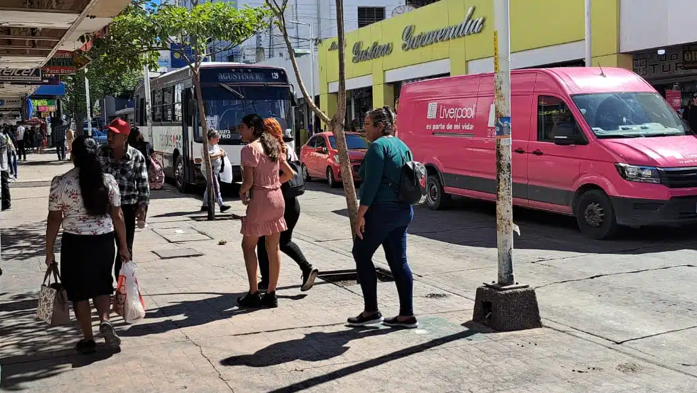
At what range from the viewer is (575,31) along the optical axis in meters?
19.4

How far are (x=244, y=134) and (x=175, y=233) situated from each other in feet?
18.2

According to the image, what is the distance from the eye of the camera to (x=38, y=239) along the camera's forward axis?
11.3m

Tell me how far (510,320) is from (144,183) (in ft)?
11.2

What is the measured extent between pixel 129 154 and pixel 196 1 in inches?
372

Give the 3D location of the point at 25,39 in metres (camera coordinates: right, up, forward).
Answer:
(-3.91, 1.89, 8.98)

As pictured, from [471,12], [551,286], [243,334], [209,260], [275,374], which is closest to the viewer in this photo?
[275,374]

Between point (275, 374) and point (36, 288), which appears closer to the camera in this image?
point (275, 374)

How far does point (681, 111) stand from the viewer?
1947 centimetres

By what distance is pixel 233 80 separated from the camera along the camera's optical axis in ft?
57.0

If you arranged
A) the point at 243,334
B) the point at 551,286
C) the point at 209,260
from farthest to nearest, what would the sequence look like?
1. the point at 209,260
2. the point at 551,286
3. the point at 243,334

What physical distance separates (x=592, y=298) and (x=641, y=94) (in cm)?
526

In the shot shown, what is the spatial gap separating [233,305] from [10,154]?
51.1ft

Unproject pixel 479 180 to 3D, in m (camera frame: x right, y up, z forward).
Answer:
(2.22, 0.28, 12.88)

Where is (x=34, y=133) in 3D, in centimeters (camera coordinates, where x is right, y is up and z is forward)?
(-2120, 426, 5028)

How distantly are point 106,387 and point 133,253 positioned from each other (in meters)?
5.38

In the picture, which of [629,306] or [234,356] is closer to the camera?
[234,356]

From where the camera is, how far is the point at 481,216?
13.3 meters

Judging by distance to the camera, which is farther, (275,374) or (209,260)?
(209,260)

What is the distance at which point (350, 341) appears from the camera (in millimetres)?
5906

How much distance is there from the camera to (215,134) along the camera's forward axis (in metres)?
14.0

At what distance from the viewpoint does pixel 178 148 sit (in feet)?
63.3

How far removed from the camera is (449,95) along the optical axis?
1362cm
